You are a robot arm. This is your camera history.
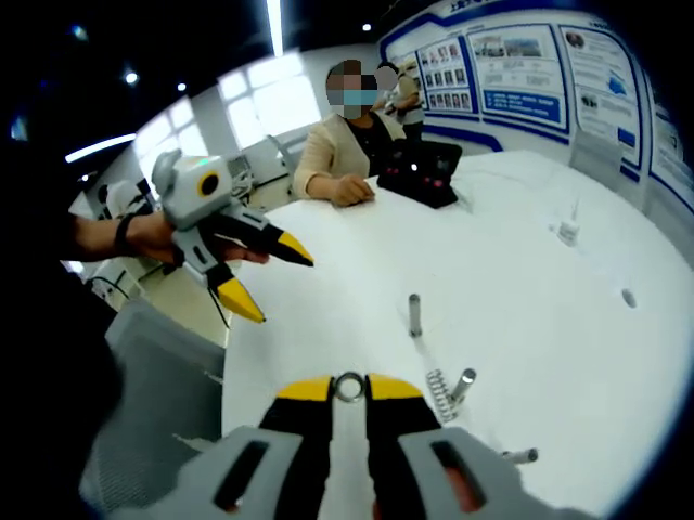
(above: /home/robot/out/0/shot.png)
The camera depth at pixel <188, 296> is 1921 millimeters.
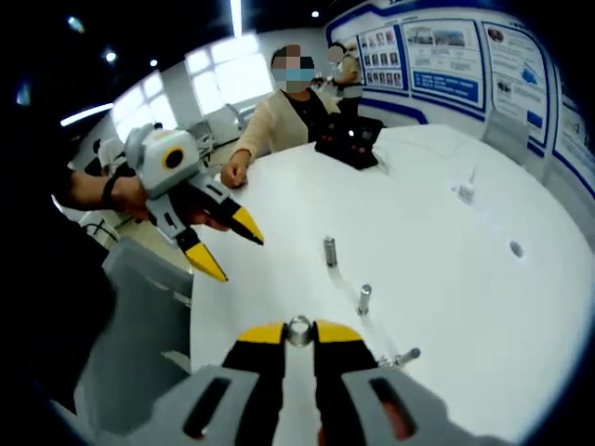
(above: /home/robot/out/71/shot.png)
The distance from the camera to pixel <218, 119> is 3493 millimeters.
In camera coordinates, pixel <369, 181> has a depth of 429 millimeters.
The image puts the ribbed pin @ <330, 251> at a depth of 259 millimeters.
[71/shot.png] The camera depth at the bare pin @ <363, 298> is 191 millimeters.
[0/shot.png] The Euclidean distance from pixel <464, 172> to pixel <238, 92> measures 4379 millimeters.
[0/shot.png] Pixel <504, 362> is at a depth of 179 millimeters.
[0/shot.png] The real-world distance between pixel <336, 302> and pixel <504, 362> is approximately 221 millimeters.
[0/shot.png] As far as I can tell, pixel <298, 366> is 238 millimeters from the camera.
